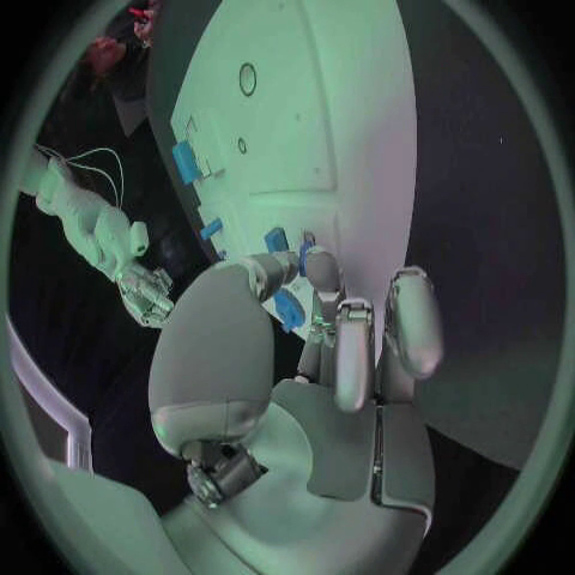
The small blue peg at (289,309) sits 0.225 m from the camera.
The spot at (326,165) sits 0.091 m from the camera.
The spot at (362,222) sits 0.100 m from the camera.
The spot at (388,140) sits 0.063 m from the camera.
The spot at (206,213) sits 0.290 m from the camera.
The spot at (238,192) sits 0.178 m from the camera.
